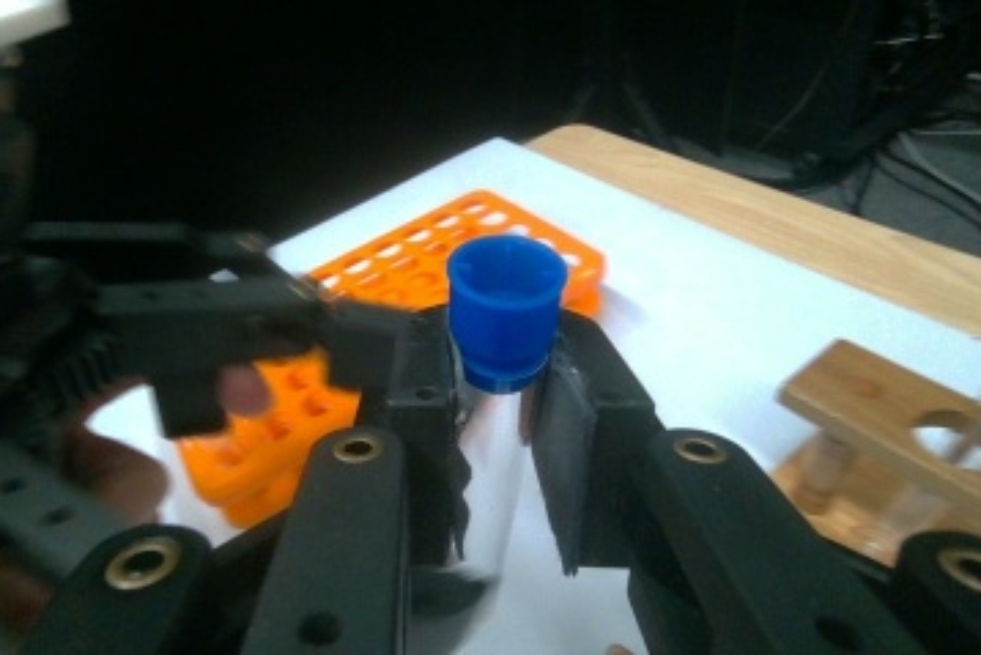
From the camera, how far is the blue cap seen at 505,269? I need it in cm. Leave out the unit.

7.1

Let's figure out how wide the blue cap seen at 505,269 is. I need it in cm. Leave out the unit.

1.2

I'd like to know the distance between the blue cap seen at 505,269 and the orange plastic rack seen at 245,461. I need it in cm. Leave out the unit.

23.0

